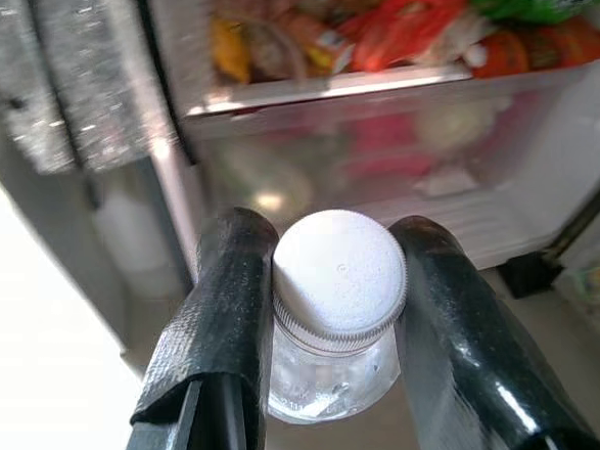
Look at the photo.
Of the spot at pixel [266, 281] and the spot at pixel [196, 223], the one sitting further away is the spot at pixel [196, 223].
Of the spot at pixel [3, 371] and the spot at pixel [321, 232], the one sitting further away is the spot at pixel [3, 371].
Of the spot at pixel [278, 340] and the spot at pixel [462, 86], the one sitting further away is the spot at pixel [462, 86].
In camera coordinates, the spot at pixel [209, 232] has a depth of 0.091 m.
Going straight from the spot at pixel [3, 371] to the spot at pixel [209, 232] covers 0.765 m.
